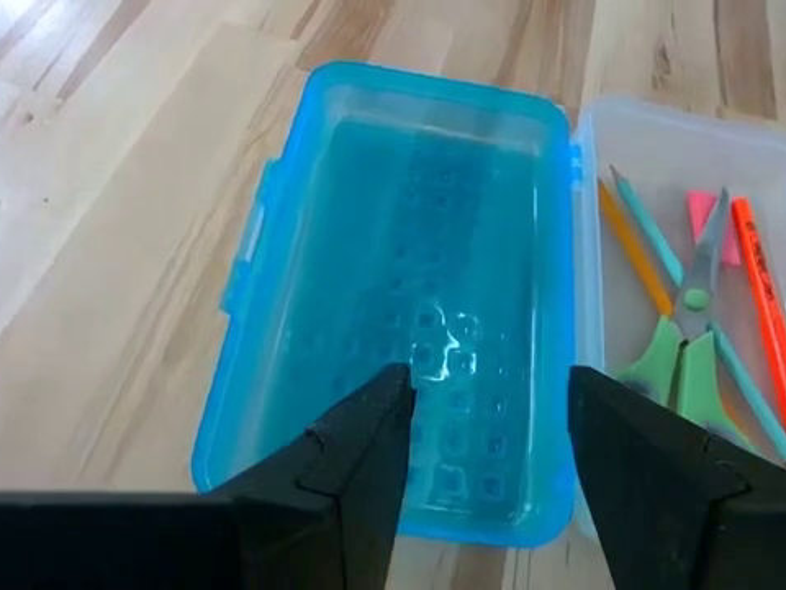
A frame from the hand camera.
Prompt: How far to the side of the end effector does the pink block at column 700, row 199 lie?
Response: Around 13.0 cm to the right.

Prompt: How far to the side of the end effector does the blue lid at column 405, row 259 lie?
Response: Around 3.3 cm to the left.

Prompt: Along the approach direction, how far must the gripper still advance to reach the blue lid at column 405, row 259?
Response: It's 15.6 cm.

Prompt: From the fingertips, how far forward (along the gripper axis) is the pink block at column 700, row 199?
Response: 20.5 cm forward.

